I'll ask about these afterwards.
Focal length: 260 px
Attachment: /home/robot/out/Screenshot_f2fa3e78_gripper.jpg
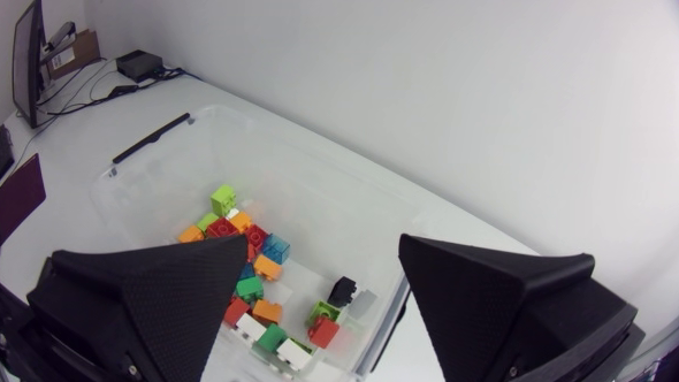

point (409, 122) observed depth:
46.5 centimetres.
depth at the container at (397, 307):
17.1 centimetres.
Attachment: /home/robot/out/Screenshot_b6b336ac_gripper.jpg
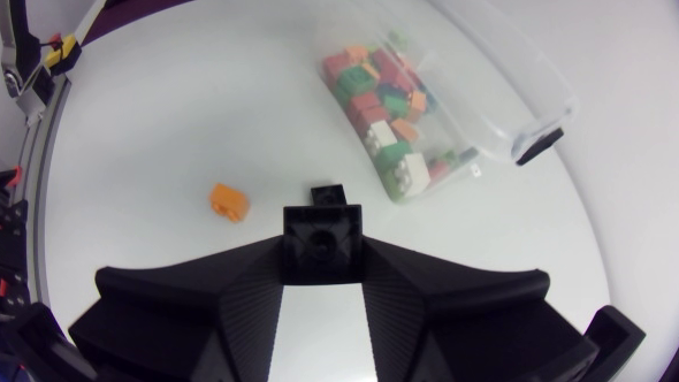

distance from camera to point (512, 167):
34.5 centimetres.
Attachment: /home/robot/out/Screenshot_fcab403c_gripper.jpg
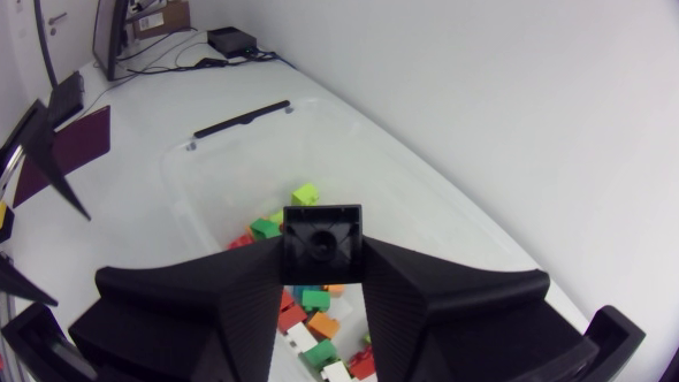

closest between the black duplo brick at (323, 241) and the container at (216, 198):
The black duplo brick.
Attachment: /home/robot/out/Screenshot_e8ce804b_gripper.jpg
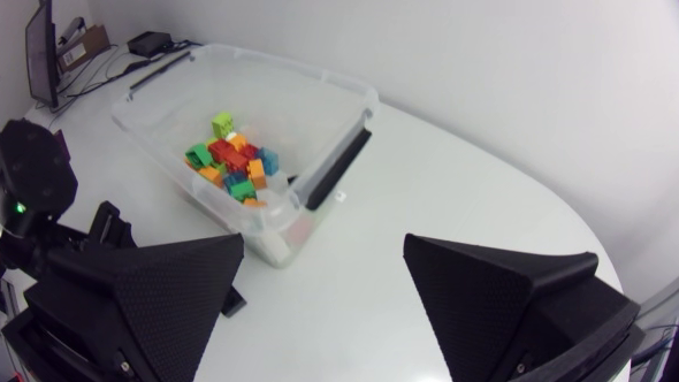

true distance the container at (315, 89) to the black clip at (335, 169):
12.8 centimetres.
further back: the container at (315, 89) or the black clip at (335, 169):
The container.
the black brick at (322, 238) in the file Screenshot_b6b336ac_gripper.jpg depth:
10.3 centimetres.
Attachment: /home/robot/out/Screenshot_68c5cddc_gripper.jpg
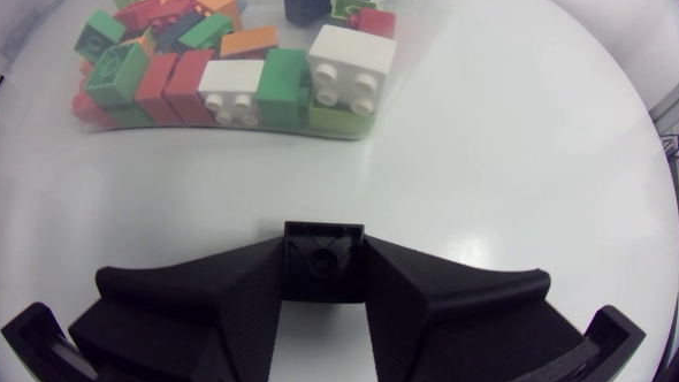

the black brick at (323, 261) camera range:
10.3 centimetres.
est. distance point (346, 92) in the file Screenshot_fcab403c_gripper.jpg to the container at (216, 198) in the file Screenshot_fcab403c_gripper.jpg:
47.5 centimetres.
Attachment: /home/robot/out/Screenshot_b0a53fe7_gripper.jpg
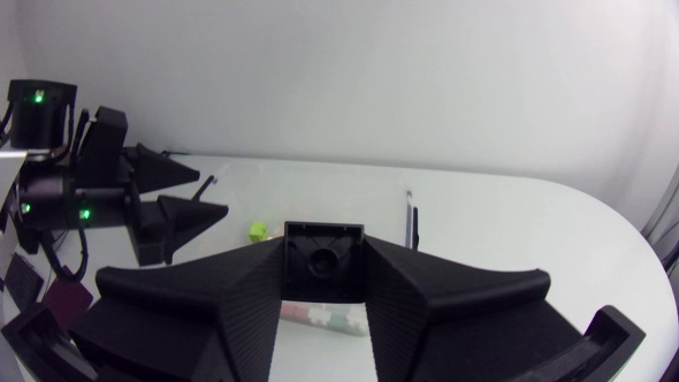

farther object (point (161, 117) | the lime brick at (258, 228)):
Point (161, 117).
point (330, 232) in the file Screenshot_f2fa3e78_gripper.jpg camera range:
29.3 centimetres.
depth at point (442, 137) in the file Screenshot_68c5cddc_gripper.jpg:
14.7 centimetres.
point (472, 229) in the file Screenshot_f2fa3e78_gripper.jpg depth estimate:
46.2 centimetres.
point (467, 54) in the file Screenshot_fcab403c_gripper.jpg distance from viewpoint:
35.7 centimetres.
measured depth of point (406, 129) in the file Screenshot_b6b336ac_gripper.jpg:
20.7 centimetres.
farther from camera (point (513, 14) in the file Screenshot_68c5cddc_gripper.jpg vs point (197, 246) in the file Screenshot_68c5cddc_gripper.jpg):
Point (513, 14) in the file Screenshot_68c5cddc_gripper.jpg.
